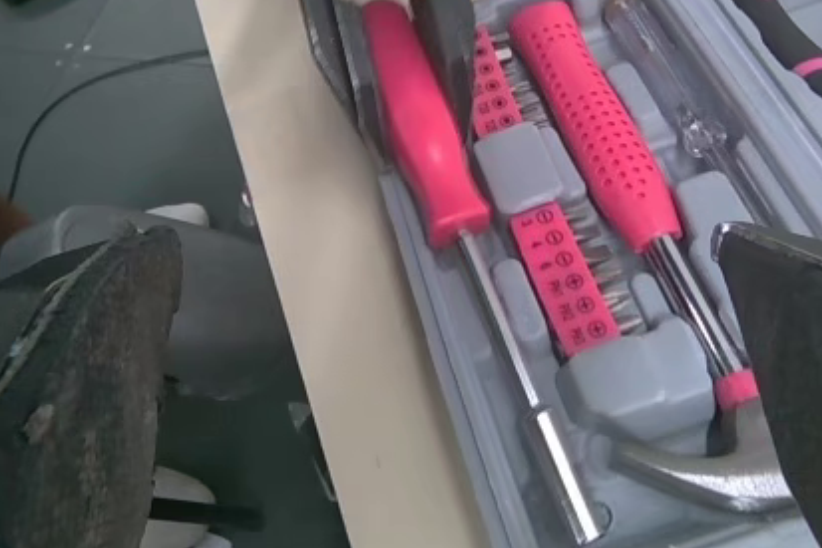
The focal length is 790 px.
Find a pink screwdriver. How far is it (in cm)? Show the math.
Position in the image: (422, 136)
Endpoints: (367, 5), (590, 540)
Size in pixels = sqrt((590 - 367)^2 + (540 - 5)^2) = 580 px
Actual size: about 16.6 cm
Distance = focal length * actual size / size in pixels = 790 * 16.6 / 580 = 22.6 cm
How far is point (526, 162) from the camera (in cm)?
24.2
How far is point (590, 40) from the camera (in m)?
0.276
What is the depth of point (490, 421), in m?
0.209
